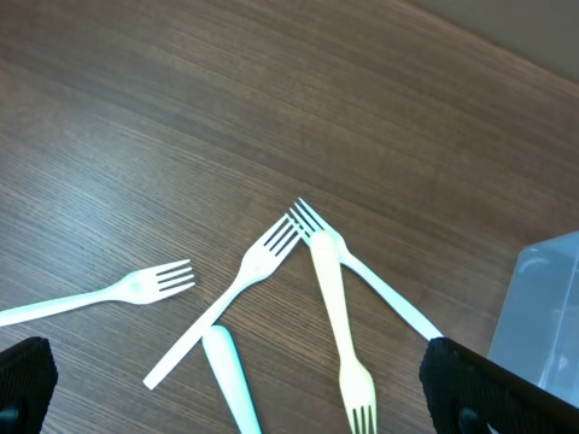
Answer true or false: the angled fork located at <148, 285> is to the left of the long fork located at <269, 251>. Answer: true
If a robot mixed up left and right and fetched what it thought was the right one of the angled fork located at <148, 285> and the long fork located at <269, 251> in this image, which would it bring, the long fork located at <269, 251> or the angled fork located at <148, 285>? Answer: the angled fork
